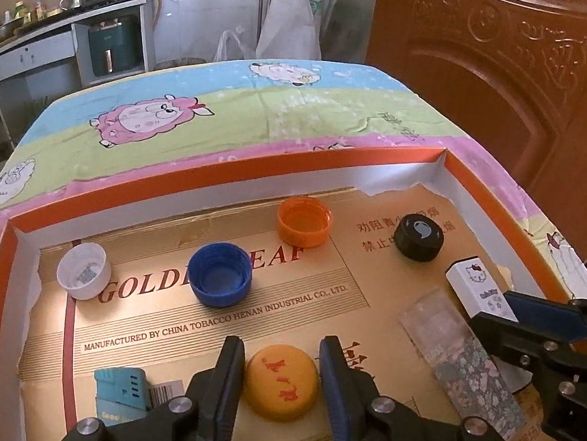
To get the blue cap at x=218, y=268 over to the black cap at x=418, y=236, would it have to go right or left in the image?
right
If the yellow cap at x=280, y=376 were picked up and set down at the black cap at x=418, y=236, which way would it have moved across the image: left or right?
right
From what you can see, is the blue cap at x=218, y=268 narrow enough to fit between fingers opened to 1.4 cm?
no
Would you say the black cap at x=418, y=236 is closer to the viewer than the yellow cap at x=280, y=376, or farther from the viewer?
farther
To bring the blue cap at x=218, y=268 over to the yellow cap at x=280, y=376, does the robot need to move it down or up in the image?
down
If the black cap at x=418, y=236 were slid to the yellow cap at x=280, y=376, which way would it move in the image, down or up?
down
